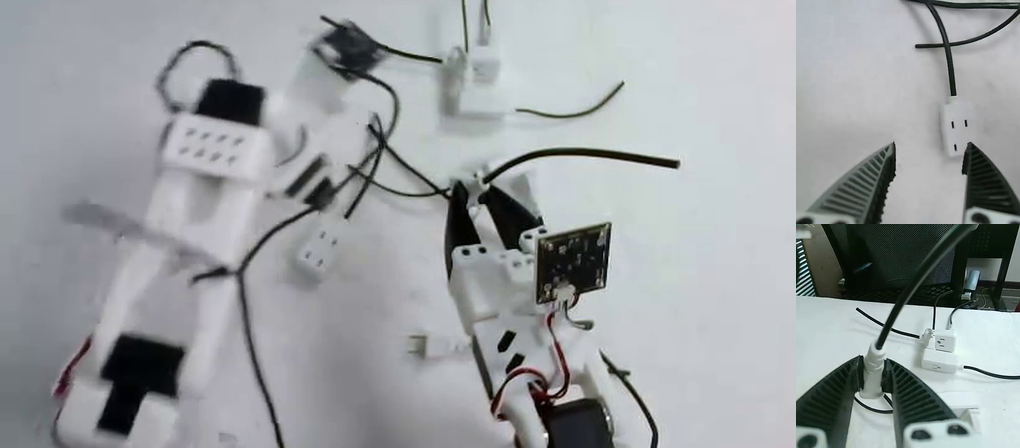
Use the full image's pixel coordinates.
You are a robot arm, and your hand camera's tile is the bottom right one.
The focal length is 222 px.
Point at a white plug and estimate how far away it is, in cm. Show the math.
Pixel: (873, 384)
Edges: (863, 368), (883, 369)
Span in the image = √((883 − 863)² + (369 − 368)²) = 20 px
Real span ≈ 1.1 cm
Depth = focal length × real span / span in the image = 222 × 1.1 / 20 = 12.2 cm
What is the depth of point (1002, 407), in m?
0.26
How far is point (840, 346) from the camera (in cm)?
37.8
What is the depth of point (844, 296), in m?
0.93
